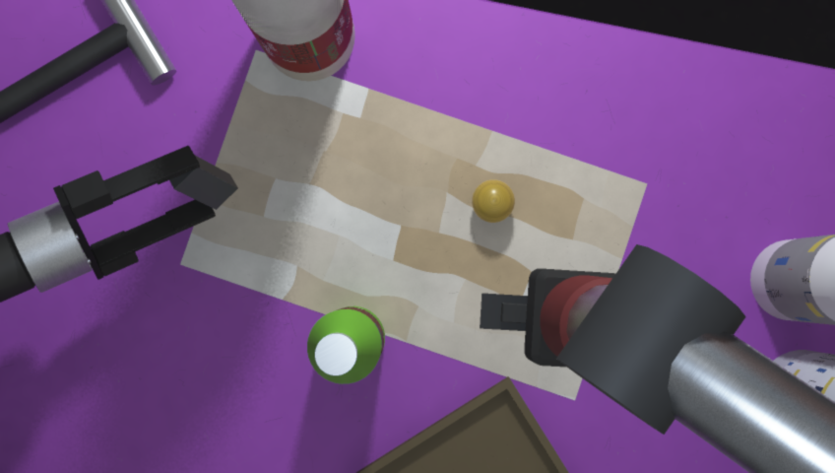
i wonder if the bottle at [346, 344] is wider than 3 centimetres
=> yes
i wonder if the ball at [493, 201] is wider than 8 centimetres
=> no
